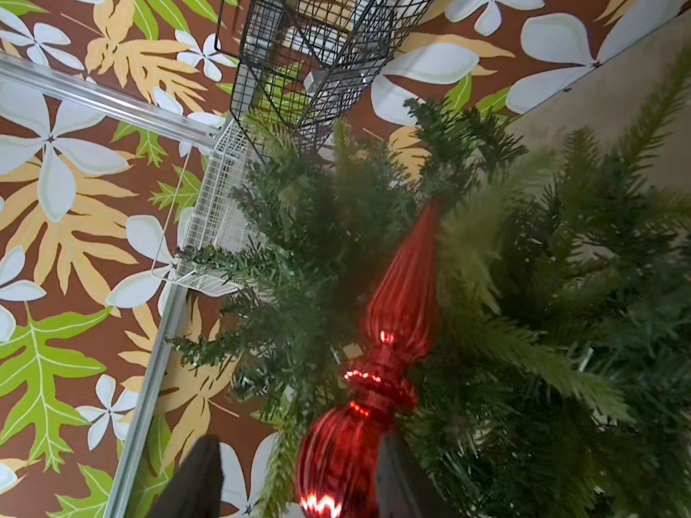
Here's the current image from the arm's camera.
Operator: Checking: how far is the point at [216, 170] from my camera right now?
Robot: Approximately 77.4 centimetres.
Operator: How far off is the point at [510, 507] from whoever took this picture?
Robot: Its depth is about 20.0 centimetres.
Operator: The point at [551, 107] farther than the point at [601, 269] by?
Robot: The point at [551, 107] is 30.6 centimetres farther back.
Operator: What's the distance to the point at [250, 447] from the camera position?
Robot: The camera is 73.7 centimetres from the point at [250, 447].
